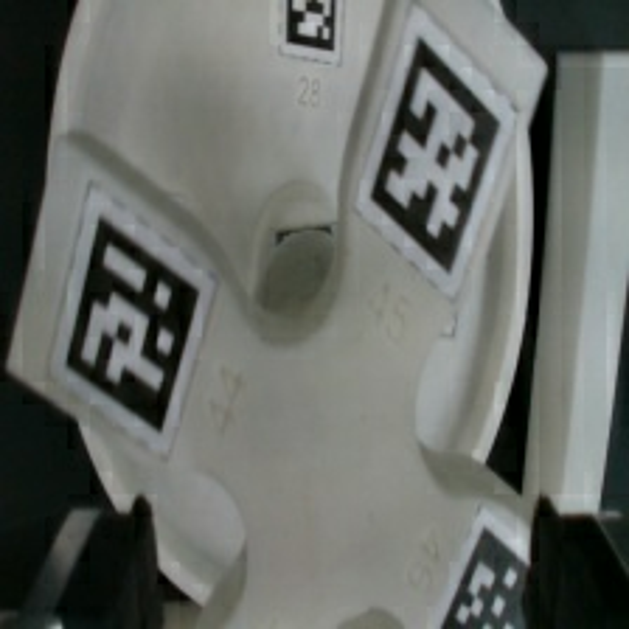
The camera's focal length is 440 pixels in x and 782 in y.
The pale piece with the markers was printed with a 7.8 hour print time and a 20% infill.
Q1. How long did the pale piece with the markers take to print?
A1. It took 7.8 hours to print.

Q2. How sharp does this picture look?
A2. Rather soft and slightly blurry

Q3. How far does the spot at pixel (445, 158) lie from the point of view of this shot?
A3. 8.6 cm

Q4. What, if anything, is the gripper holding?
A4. A pale piece with printed tags lies between the dark fingers, but it isn't clear whether they are gripping it.

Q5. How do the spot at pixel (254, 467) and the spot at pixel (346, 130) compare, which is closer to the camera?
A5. the spot at pixel (254, 467)

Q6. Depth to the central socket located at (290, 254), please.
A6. 19.1 cm

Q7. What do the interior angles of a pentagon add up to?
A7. 540 degrees

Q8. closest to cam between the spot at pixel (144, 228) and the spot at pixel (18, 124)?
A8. the spot at pixel (144, 228)

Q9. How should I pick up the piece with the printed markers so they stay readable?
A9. Hold its edges, avoiding the markers

